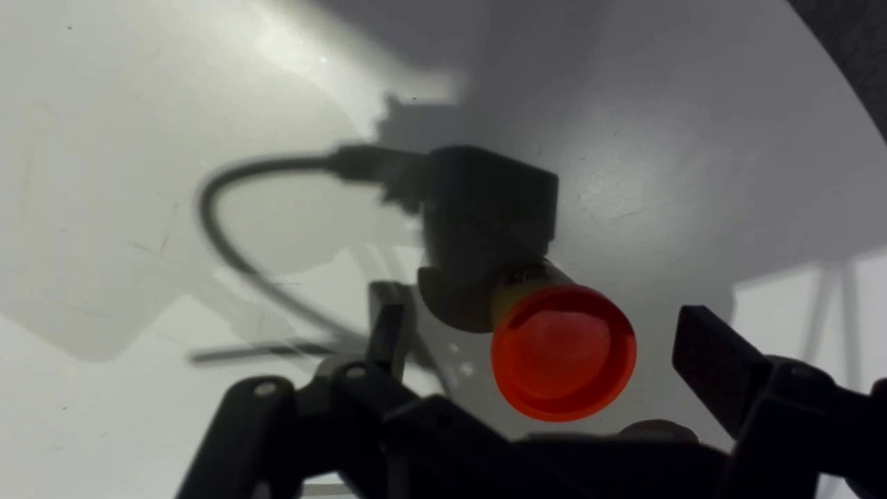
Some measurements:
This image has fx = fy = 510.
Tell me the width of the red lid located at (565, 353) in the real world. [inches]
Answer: 2.0 inches.
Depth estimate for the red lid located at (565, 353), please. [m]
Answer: 0.180 meters.
